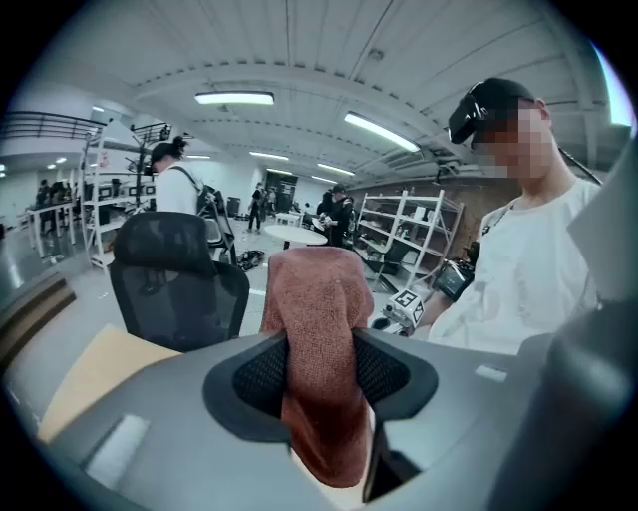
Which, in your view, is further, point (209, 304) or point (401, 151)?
point (401, 151)

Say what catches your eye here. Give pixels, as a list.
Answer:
- cloth [320, 339]

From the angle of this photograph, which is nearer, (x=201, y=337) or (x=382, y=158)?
(x=201, y=337)

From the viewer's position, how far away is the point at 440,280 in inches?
14.79

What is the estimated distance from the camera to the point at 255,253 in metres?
2.70

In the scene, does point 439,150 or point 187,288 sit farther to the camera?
point 439,150

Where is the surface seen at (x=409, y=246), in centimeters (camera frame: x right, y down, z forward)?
(164.8, -18.4, 247.5)

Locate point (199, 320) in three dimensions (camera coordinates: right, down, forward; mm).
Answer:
(-373, 205, 381)

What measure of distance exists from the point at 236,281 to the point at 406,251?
272.7cm

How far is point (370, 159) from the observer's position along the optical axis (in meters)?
3.69

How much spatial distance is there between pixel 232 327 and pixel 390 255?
2.75 metres

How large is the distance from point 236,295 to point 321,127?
3.57m

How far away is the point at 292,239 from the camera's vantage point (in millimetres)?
1955

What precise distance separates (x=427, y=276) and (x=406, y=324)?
8.082 feet

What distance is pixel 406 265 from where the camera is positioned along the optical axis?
94.26 inches

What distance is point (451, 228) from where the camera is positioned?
2.11m

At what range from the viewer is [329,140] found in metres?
3.12

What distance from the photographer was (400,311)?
1.194 feet
